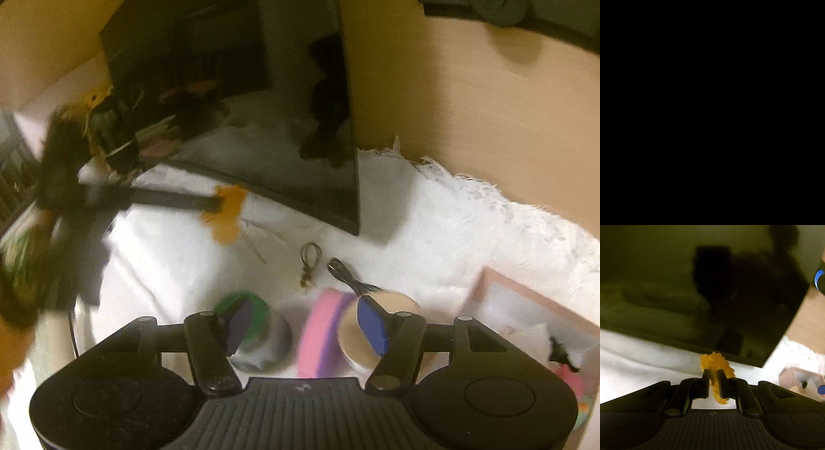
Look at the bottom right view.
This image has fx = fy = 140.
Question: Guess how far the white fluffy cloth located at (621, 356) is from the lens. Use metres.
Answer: 0.220 m

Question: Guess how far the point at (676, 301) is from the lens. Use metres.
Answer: 0.232 m

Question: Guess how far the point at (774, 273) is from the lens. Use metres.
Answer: 0.196 m

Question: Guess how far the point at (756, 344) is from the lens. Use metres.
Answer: 0.289 m

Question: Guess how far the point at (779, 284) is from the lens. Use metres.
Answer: 0.208 m

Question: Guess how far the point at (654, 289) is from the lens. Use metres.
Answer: 0.216 m

